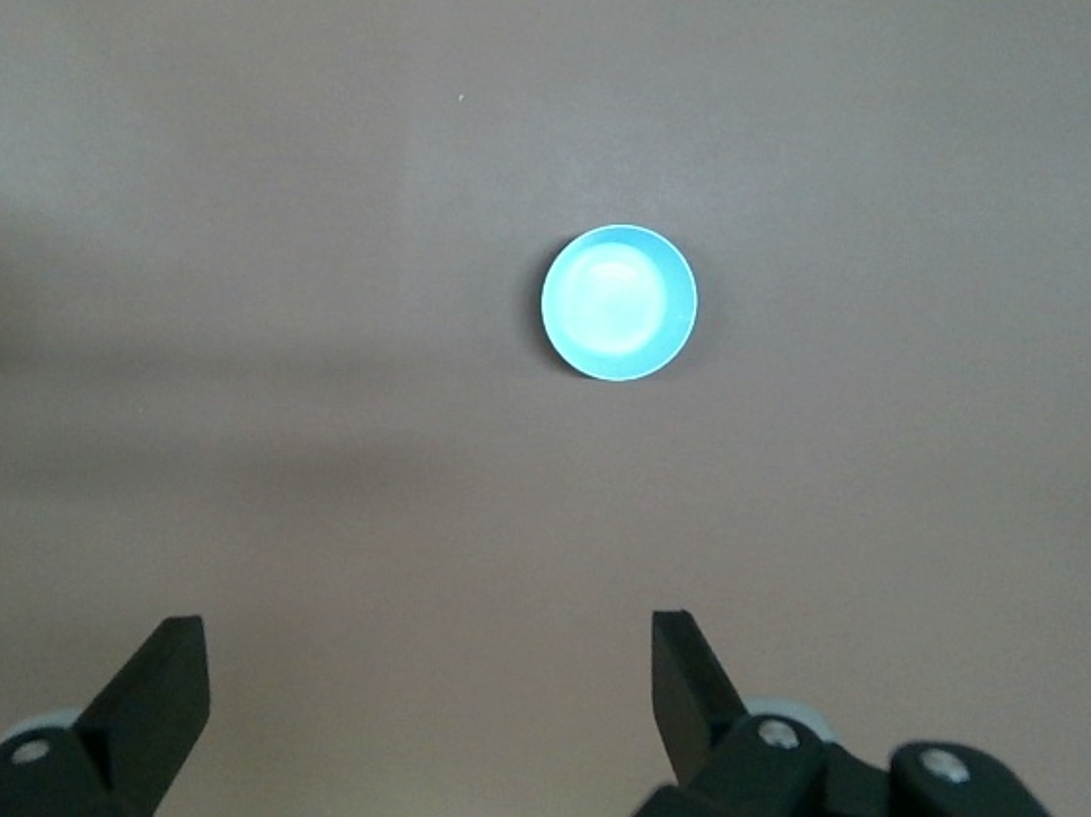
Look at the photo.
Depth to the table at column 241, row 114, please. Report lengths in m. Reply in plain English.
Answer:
The table at column 241, row 114 is at a depth of 0.606 metres.
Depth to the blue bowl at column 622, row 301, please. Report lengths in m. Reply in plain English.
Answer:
The blue bowl at column 622, row 301 is at a depth of 0.625 metres.
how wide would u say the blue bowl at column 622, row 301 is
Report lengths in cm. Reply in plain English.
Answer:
From the image, the width of the blue bowl at column 622, row 301 is estimated at 12.5 centimetres.
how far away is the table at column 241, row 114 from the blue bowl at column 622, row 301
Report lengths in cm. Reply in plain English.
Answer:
Measured in 3D, the distance from the blue bowl at column 622, row 301 to the table at column 241, row 114 is 34.4 centimetres.
